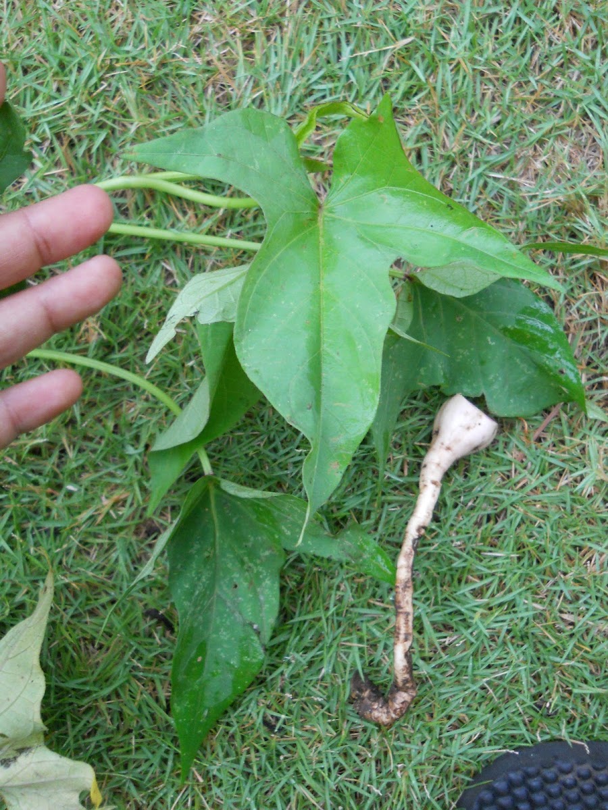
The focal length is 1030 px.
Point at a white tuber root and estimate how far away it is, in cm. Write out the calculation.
Pixel: (436, 462)
Edges: (375, 721), (463, 398)
Size in pixels = sqrt((463 - 375)**2 + (721 - 398)**2) = 335 px
True size ~ 12.4 cm
Distance = focal length * true size / size in pixels = 1030 * 12.4 / 335 = 38.1 cm
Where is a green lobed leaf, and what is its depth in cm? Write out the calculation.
Pixel: (332, 266)
Edges: (280, 120), (325, 499)
Size in pixels = sqrt((325 - 280)**2 + (499 - 120)**2) = 382 px
True size ~ 11.4 cm
Distance = focal length * true size / size in pixels = 1030 * 11.4 / 382 = 30.7 cm
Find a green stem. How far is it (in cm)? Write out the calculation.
Pixel: (123, 376)
Edges: (32, 349), (212, 470)
Size in pixels = sqrt((212 - 32)**2 + (470 - 349)**2) = 217 px
True size ~ 7.9 cm
Distance = focal length * true size / size in pixels = 1030 * 7.9 / 217 = 37.5 cm
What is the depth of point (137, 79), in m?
0.392
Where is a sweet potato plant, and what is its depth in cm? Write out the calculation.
Pixel: (321, 359)
Edges: (186, 772), (390, 101)
Size in pixels = sqrt((390 - 186)**2 + (772 - 101)**2) = 701 px
True size ~ 22.4 cm
Distance = focal length * true size / size in pixels = 1030 * 22.4 / 701 = 32.9 cm
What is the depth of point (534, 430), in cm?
39.3
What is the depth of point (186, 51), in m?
0.392
